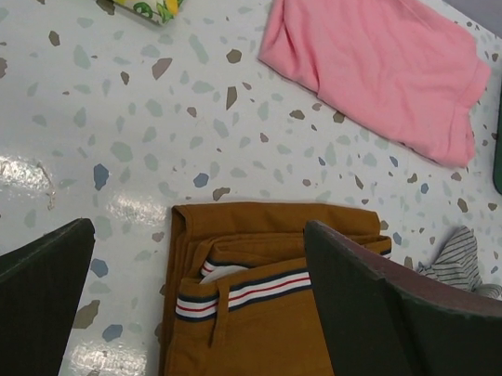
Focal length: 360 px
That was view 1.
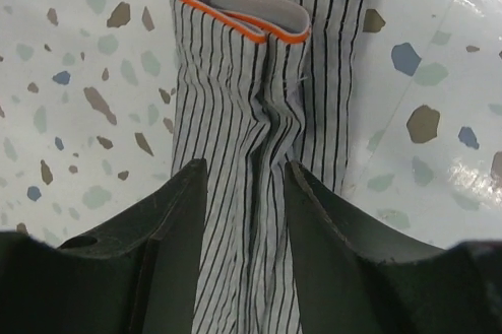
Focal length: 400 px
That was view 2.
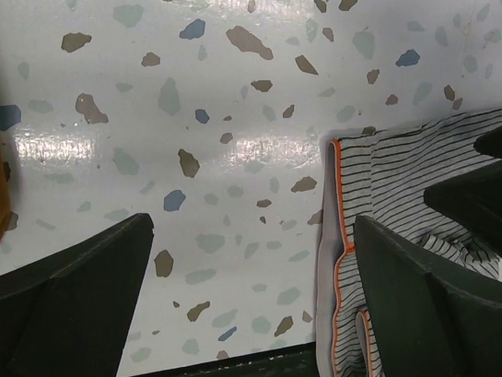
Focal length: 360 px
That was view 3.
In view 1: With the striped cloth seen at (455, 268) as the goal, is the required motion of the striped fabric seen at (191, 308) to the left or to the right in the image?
Right

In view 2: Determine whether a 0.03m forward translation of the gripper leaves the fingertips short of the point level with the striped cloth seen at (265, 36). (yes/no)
Yes

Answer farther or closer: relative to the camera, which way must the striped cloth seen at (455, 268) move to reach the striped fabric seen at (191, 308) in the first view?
Closer

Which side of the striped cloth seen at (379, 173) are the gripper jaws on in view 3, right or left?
Left

